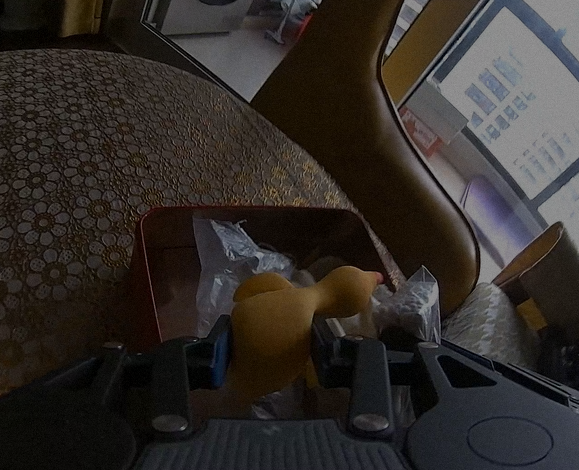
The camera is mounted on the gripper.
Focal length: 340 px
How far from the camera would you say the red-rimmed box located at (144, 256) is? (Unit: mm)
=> 173 mm.
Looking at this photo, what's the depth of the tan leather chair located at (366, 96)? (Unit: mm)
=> 593 mm.
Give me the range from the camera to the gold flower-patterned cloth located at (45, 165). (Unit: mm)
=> 234 mm.
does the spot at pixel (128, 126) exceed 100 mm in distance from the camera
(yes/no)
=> Yes.
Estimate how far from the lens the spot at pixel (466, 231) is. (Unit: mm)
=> 613 mm.
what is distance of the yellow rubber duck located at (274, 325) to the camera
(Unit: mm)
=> 119 mm.
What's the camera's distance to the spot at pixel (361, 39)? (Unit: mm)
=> 549 mm.
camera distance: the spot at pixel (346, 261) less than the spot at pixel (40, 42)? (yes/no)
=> Yes.
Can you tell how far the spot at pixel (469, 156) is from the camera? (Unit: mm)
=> 1999 mm.
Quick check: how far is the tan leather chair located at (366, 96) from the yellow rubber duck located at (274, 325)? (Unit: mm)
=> 576 mm.
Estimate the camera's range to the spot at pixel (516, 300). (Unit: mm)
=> 576 mm.
